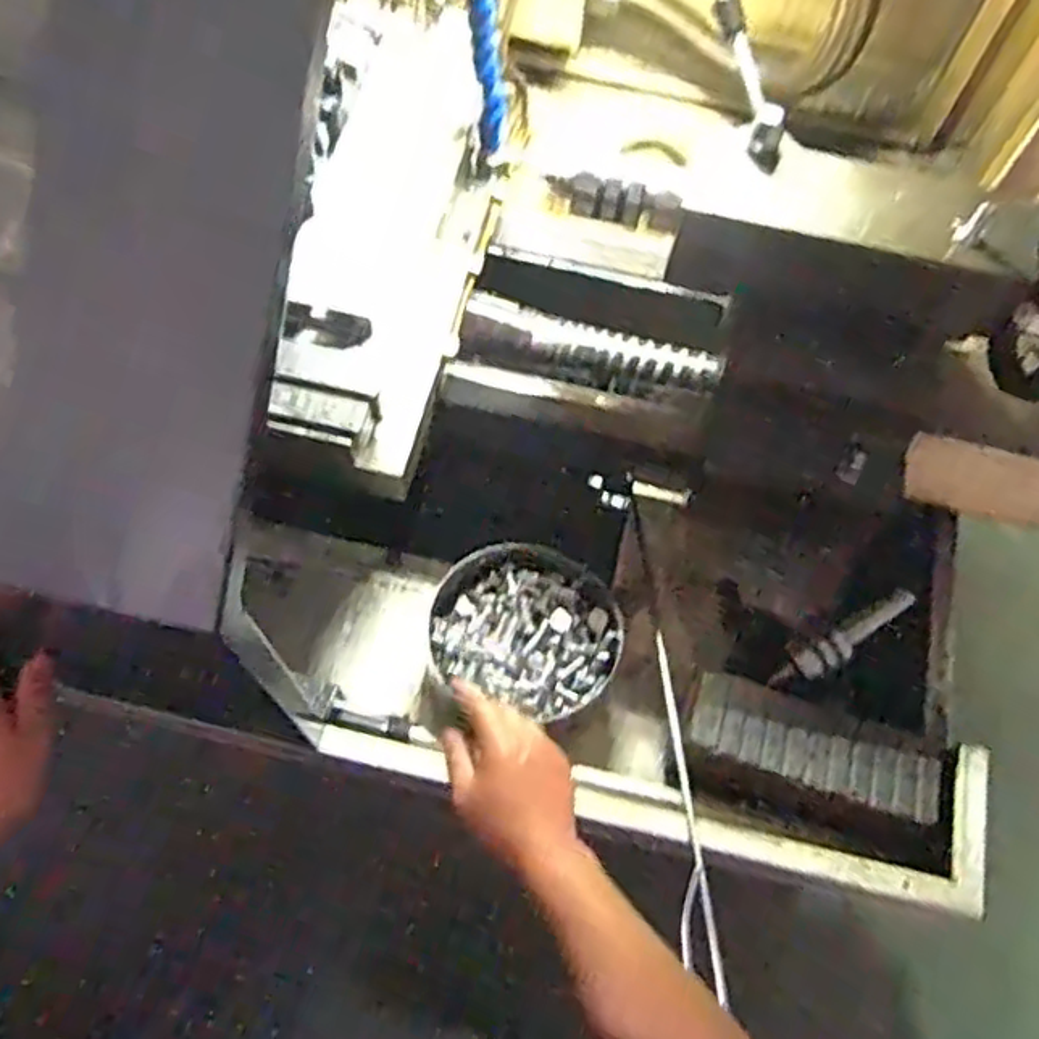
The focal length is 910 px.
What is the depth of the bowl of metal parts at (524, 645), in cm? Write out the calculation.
Edge pixels: (426, 635), (625, 633)
Physical span ≈ 21.3 cm
Span in pixels = sqrt((625 - 426)^2 + (635 - 633)^2) = 199 px
Distance = focal length * physical span / span in pixels = 910 * 21.3 / 199 = 97.4 cm
